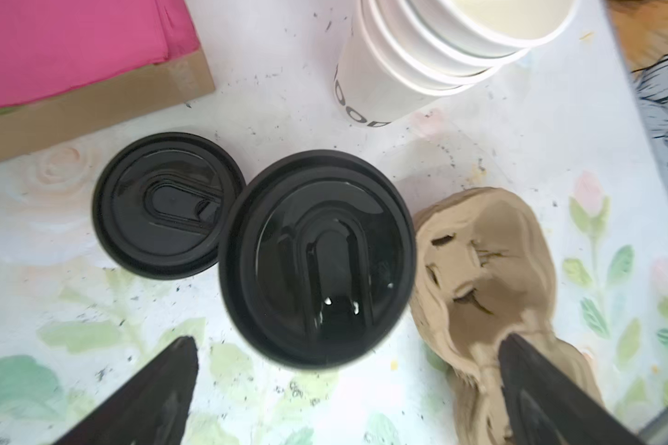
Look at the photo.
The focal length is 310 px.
<question>If the left side of the image is trimmed away right up to the gripper, is the spare lid @ (166,204) removed? Answer in JSON.</question>
<answer>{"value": "yes"}</answer>
<question>If this scene were split into depth-ordered layers for compositing, would the layer for the spare lid @ (166,204) sit above the layer for the black lid @ (315,257)? Answer in JSON.</question>
<answer>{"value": "no"}</answer>
<question>In a depth image where larger numbers mean farther from the camera, which would have the larger value, the spare lid @ (166,204) or the black lid @ (315,257)? Answer in JSON.</question>
<answer>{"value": "the spare lid"}</answer>
<question>Is it untrue that the spare lid @ (166,204) is not left of the black lid @ (315,257)? Answer in JSON.</question>
<answer>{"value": "yes"}</answer>
